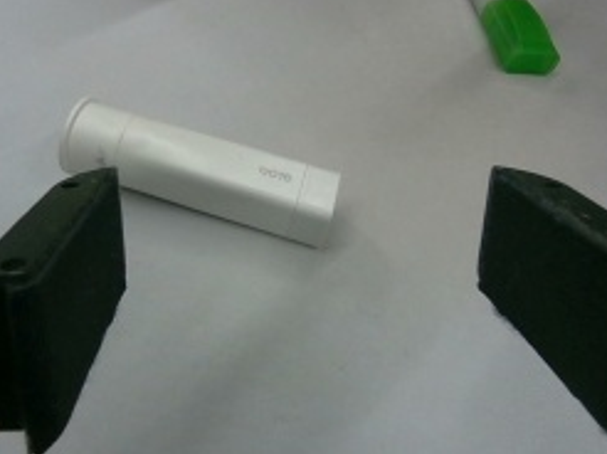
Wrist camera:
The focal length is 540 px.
**Question:** In which direction, left or right, would the tube need to slide to be horizontally centred in this wrist-camera image?
**Answer:** right

**Question:** Would the tube be too wide to fit between fingers spread 1 centimetre apart? Write 1 for yes and 0 for no.
**Answer:** 1

